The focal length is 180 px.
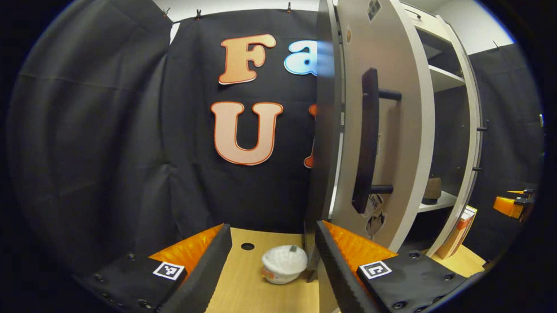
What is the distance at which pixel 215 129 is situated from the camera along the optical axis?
76.7cm

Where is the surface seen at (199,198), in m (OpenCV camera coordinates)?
(-0.391, 0.246, 0.825)

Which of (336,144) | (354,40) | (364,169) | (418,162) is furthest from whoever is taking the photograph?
(336,144)

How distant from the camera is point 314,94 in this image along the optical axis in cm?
72.8

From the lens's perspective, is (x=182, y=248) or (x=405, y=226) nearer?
(x=182, y=248)

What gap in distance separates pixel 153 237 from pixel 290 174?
0.745 metres

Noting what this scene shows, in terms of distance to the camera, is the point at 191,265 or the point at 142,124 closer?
the point at 191,265

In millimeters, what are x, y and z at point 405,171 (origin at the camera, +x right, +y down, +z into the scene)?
(115, 18, 134)

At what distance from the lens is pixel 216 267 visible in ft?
0.308

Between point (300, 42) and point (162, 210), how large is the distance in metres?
1.122

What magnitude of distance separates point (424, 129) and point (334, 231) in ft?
0.380

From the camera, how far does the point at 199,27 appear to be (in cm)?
70.1

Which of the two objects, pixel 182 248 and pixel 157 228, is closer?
pixel 182 248

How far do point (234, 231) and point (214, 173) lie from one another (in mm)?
343

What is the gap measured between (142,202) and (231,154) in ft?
1.613

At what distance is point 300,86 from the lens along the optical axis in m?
0.725

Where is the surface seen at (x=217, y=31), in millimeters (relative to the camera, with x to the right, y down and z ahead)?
(-324, -758, 709)

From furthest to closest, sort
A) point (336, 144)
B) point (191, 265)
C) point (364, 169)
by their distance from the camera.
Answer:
point (336, 144)
point (364, 169)
point (191, 265)

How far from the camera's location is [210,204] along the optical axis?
0.840 metres

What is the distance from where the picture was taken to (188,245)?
97mm

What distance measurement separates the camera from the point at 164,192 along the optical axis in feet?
2.290

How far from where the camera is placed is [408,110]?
0.416 feet

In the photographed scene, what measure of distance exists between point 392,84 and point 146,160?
0.849 metres
